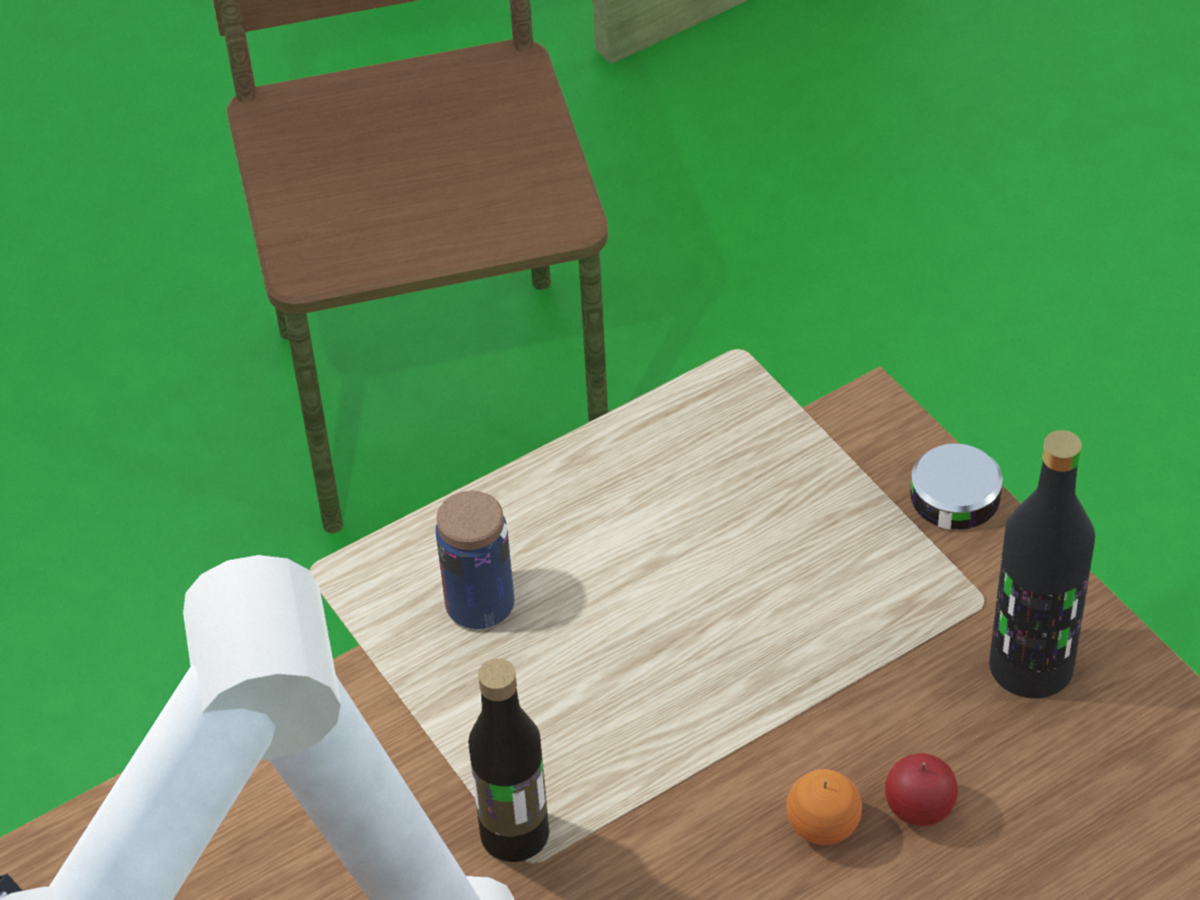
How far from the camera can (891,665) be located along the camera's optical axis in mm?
2396

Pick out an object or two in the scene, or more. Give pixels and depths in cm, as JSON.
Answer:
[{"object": "bottle", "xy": [1043, 579], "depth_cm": 223.9}, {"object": "can", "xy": [956, 486], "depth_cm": 248.6}]

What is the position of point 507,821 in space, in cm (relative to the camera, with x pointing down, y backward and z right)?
(31.1, -222.4, -7.8)

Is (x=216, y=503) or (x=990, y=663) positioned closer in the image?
(x=990, y=663)

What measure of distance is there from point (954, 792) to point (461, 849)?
0.425 metres

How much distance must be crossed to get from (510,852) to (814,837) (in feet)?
0.848

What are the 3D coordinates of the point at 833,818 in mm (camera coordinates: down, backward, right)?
(310, -2233, 197)

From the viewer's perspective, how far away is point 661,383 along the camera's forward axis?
3.802m

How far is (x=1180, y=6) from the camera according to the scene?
14.124 ft

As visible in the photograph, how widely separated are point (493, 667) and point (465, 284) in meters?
1.878

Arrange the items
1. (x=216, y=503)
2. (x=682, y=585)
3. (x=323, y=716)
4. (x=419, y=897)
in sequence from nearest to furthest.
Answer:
1. (x=323, y=716)
2. (x=419, y=897)
3. (x=682, y=585)
4. (x=216, y=503)

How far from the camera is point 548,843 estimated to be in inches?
89.85

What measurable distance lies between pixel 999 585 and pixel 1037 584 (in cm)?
6.0

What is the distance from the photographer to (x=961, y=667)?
2391 millimetres

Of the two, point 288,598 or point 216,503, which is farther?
point 216,503

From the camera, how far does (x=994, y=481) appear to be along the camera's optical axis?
2488mm

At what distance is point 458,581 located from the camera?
2.382 metres

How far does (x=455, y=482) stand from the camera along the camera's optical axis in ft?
12.118
